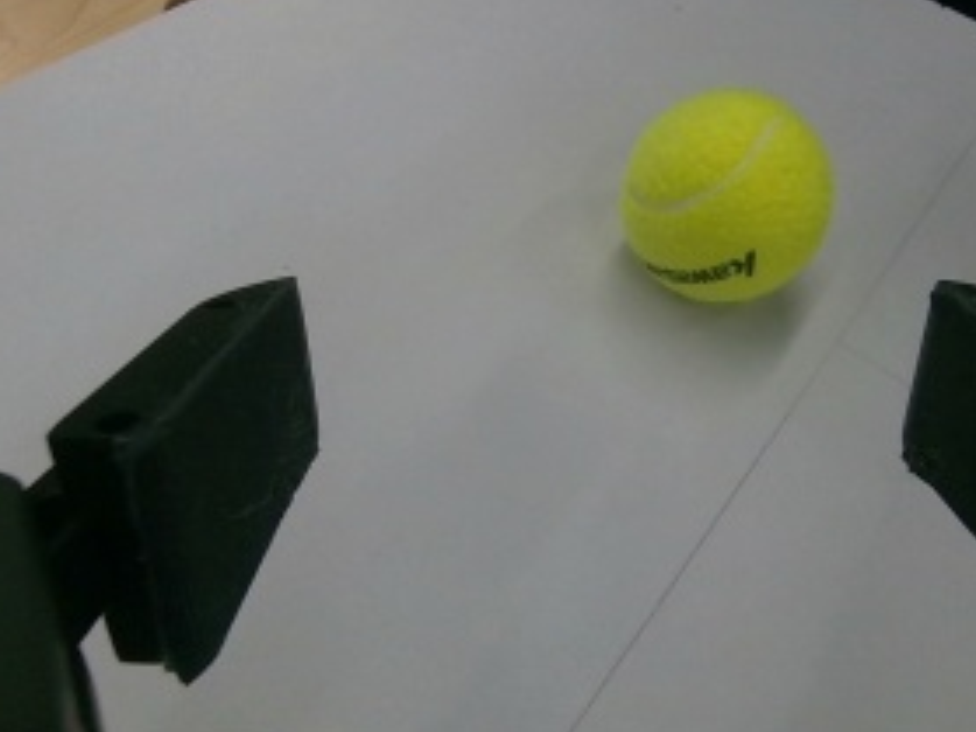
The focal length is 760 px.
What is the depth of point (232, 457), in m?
0.081
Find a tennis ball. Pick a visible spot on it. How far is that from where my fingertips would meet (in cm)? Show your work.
Where the fingertips would meet: at (596, 356), depth ≈ 10.8 cm
Tennis ball: at (725, 197), depth ≈ 21.6 cm
Forward = object depth − fingertip depth = 21.6 − 10.8 = 10.8 cm
Right of the fingertips ≈ 4.2 cm
Down from the fingertips ≈ -5.0 cm
Total distance = √(forward² + right² + down²) = √(10.8² + 4.2² + (-5.0)²) = 12.6 cm
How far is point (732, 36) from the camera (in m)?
0.359
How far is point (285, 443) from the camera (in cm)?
9.3
